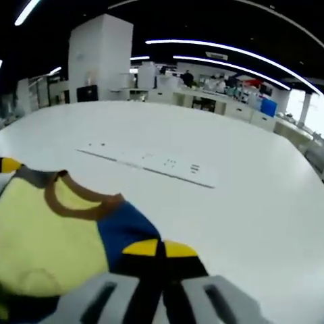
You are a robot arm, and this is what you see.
I'm trying to tell which is farther from the camera, the point at 158,185 or the point at 45,149. point at 45,149
I'm trying to tell which is farther from the camera, the point at 257,141 or the strip seen at 151,162. point at 257,141
I'm trying to tell which is farther from the camera, the point at 274,224 or the point at 195,116. point at 195,116
I'm trying to tell which is farther from the camera, the point at 201,105 or the brown collar seen at 80,196. point at 201,105
distance camera the point at 185,194
Use mm. No need to be exact. Leave out the unit. 195
